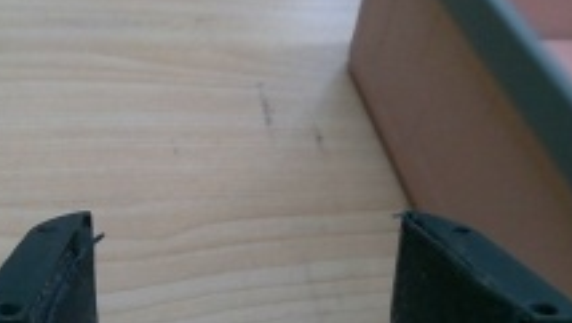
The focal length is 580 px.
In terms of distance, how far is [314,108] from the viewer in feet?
0.912

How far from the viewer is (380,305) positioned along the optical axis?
0.206 metres

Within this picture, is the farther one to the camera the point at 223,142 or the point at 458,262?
the point at 223,142

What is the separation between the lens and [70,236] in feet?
0.279

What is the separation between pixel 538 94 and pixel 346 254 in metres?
0.088

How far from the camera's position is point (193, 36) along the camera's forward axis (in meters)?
0.302

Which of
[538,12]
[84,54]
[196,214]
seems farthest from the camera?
[538,12]

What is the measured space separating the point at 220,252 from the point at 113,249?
1.52 inches

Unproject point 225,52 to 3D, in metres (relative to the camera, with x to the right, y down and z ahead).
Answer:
(-0.031, -0.054, 0.297)

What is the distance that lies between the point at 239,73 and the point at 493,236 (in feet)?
0.472

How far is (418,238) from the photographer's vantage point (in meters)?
0.099

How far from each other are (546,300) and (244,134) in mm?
187

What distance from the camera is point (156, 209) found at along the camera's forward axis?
0.217 m

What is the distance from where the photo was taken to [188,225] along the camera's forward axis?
0.703 feet

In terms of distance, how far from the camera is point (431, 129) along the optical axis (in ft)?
0.737

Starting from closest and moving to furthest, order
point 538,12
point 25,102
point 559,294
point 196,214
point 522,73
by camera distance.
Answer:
1. point 559,294
2. point 522,73
3. point 196,214
4. point 25,102
5. point 538,12

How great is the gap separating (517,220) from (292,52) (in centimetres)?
15.8

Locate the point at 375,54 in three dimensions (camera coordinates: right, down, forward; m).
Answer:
(0.037, -0.046, 0.269)

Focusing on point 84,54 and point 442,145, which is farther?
point 84,54

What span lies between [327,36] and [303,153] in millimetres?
94

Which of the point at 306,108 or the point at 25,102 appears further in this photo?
the point at 306,108

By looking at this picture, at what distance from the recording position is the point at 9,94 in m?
0.247

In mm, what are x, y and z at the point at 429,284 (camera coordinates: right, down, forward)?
(22, 20, 95)
